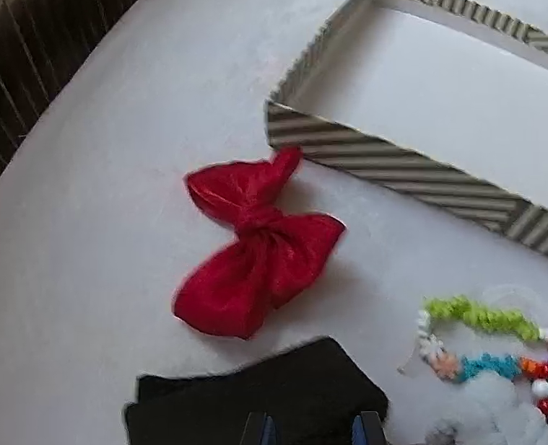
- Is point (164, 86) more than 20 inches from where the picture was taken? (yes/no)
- no
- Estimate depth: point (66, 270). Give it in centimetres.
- 22.4 centimetres
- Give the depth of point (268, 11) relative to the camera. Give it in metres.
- 0.366 metres
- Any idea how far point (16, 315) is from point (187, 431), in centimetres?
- 12.4 centimetres
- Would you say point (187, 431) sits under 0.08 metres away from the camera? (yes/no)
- no
